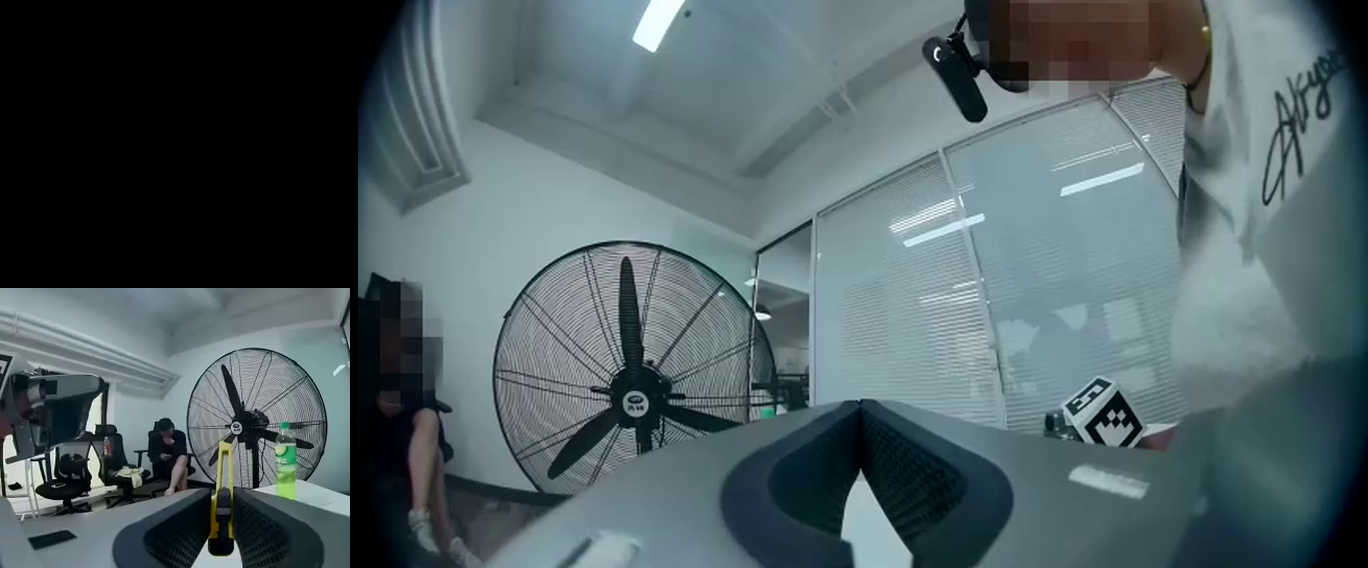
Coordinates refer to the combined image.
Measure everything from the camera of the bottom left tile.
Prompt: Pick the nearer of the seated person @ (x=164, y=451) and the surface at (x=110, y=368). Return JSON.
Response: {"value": "seated person @ (x=164, y=451)"}

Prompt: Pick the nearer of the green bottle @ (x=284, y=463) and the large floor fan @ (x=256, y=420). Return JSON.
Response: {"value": "green bottle"}

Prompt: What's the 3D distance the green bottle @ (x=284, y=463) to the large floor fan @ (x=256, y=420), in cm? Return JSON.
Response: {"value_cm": 36.2}

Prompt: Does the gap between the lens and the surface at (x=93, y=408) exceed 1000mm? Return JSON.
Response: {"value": true}

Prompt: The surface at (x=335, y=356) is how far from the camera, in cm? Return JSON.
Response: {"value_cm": 119.2}

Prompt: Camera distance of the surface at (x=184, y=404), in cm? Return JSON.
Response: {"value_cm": 280.9}

